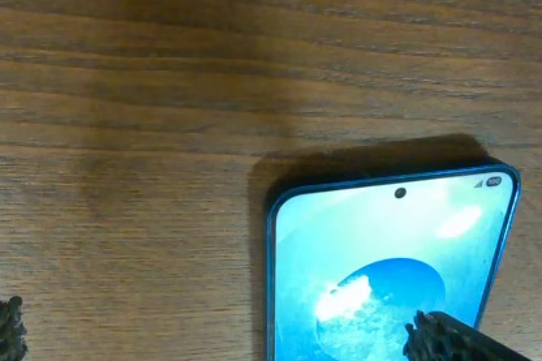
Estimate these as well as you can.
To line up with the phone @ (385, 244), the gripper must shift right.
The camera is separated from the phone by 4.9 inches.
